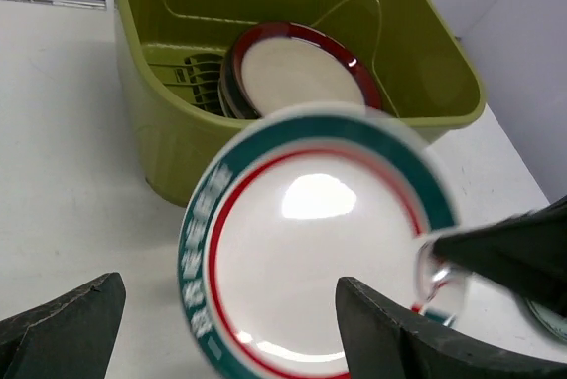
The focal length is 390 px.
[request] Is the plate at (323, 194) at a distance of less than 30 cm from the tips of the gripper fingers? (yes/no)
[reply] Yes.
